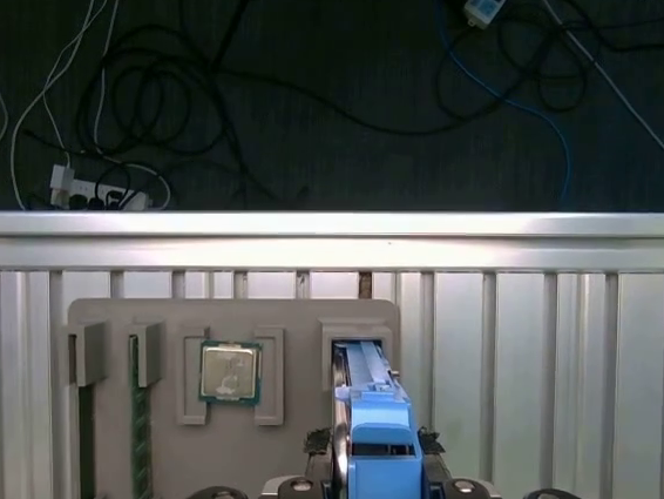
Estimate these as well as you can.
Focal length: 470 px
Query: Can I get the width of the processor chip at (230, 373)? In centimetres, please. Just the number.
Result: 3.5
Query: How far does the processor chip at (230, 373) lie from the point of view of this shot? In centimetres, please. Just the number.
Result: 27.7
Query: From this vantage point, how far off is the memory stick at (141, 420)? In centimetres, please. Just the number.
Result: 27.4
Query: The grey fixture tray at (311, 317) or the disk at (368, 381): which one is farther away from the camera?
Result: grey fixture tray
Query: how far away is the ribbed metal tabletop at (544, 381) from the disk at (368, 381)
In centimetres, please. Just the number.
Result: 17.9
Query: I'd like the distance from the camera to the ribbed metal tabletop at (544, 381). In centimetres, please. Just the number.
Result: 29.9
